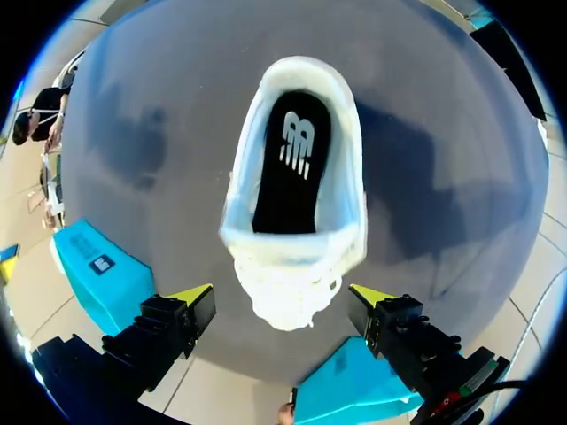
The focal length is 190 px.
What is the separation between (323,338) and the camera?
0.287 m

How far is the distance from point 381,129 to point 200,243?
283mm

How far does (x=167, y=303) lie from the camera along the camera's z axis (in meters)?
0.068

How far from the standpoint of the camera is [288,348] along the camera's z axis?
31.3cm

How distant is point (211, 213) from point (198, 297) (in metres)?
0.169

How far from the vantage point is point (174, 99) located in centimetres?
19.3

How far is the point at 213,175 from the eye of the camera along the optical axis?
0.725 feet

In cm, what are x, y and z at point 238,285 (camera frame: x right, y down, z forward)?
(-6.7, 10.6, 27.1)

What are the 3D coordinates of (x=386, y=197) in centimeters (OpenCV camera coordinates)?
(12.3, -2.4, 19.6)

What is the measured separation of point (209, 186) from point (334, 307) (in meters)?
0.252

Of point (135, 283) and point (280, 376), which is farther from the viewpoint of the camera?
point (280, 376)

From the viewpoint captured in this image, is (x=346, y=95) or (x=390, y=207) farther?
(x=390, y=207)

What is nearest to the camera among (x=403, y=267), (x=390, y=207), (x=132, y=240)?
(x=390, y=207)

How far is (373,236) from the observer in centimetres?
21.4

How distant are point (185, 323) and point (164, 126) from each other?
260mm

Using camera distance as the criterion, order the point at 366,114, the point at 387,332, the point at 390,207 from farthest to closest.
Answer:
the point at 390,207 > the point at 366,114 > the point at 387,332

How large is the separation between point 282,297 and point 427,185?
21.4 cm

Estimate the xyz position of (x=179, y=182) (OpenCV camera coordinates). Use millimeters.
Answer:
(-144, -48, 232)

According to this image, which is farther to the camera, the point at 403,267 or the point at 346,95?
the point at 403,267

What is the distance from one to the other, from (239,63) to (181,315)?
255mm

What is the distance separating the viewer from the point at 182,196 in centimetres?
23.7

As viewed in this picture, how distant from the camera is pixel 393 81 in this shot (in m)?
0.148

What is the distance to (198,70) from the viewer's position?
17.6cm
